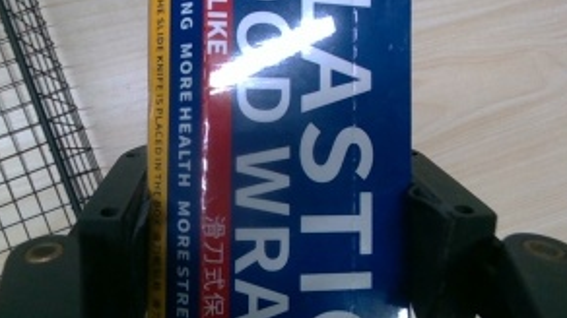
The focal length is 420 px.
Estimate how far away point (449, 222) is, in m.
0.072
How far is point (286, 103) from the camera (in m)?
0.081
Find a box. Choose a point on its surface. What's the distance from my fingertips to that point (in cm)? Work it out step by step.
Where the fingertips would meet: at (263, 175), depth ≈ 11.4 cm
Box: at (280, 161), depth ≈ 8.1 cm
Forward = object depth - fingertip depth = 8.1 - 11.4 = -3.3 cm
Right of the fingertips ≈ 0.1 cm
Down from the fingertips ≈ -0.5 cm
Straight-line distance = √(forward² + right² + down²) = √((-3.3)² + 0.1² + (-0.5)²) = 3.3 cm
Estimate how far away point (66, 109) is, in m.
0.249
